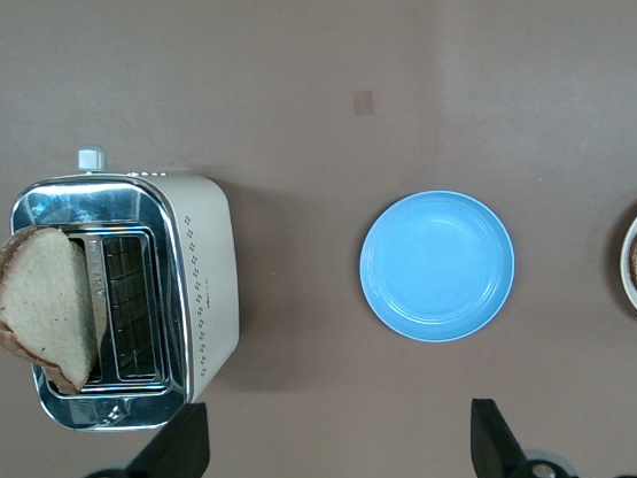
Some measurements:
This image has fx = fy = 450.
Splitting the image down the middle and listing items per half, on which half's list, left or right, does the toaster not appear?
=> right
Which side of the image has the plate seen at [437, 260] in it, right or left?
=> right
